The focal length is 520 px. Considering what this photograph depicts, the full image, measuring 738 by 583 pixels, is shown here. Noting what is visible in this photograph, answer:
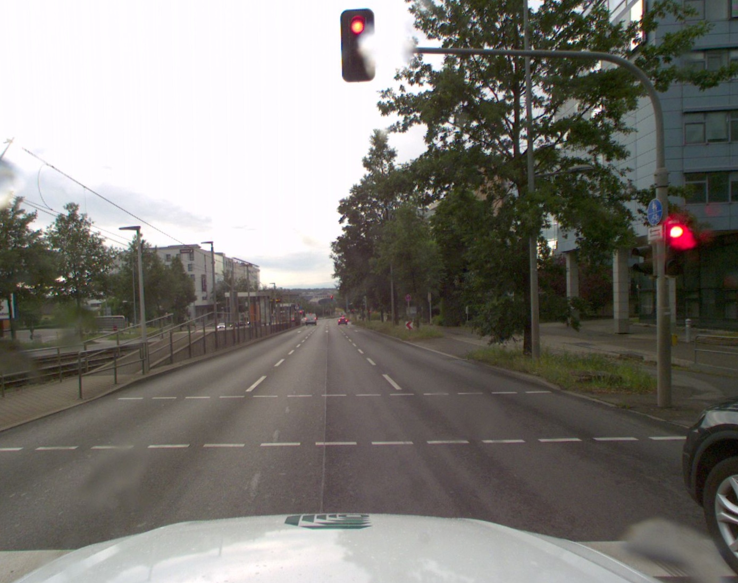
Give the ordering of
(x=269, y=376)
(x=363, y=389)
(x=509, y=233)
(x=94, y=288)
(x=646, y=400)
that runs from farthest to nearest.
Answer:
(x=94, y=288)
(x=509, y=233)
(x=269, y=376)
(x=363, y=389)
(x=646, y=400)

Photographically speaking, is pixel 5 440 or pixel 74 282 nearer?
pixel 5 440

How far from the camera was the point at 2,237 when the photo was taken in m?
37.8

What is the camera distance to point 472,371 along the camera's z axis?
14685mm

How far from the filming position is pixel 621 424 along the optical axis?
7509 millimetres

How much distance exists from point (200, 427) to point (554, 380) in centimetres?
780

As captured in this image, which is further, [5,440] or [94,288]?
[94,288]

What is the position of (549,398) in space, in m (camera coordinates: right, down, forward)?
(3.29, 1.97, 9.85)

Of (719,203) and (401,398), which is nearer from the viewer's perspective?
(401,398)

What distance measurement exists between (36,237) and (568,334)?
136 ft

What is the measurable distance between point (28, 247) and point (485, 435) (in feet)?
140

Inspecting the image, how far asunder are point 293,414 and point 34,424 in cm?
401

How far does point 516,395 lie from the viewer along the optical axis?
10.2 m

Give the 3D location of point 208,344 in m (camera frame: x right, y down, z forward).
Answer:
(-7.26, 2.37, 22.45)

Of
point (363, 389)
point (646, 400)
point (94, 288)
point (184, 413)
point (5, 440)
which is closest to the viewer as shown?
point (5, 440)

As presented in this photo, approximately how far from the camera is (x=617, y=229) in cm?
1347

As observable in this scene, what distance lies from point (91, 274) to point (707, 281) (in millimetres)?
52755

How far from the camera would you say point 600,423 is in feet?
24.7

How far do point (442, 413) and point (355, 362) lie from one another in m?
9.98

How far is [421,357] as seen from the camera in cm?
1980

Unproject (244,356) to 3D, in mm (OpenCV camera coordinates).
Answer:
(-5358, 2743, 21430)

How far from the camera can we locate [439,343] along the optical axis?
1150 inches

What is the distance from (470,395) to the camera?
10.5 m
